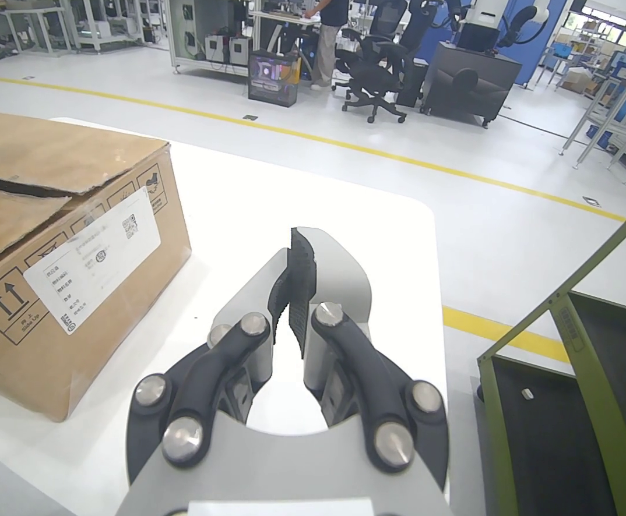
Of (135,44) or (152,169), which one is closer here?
(152,169)

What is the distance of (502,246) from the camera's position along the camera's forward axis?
1724mm

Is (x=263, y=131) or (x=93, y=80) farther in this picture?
(x=93, y=80)

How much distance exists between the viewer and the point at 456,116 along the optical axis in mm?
3489

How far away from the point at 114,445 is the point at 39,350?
0.355ft

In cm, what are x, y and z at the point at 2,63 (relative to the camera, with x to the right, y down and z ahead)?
(-429.8, -271.5, 318.8)

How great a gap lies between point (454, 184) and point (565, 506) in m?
1.997

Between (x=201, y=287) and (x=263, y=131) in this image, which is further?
(x=263, y=131)

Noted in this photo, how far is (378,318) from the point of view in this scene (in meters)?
0.372

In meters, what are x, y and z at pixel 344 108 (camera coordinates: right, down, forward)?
(0.320, -1.618, 3.025)

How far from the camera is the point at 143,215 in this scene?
272mm

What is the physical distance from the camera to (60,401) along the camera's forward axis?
8.76 inches

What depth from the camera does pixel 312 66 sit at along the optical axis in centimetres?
341.0

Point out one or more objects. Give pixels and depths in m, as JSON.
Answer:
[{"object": "cardboard box", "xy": [48, 233], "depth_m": 0.181}, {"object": "white table", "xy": [282, 198], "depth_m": 0.534}]

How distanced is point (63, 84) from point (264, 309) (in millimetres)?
4243

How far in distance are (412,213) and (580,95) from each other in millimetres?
8209

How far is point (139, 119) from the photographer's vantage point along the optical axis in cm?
226.1

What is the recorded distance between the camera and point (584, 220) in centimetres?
213.5
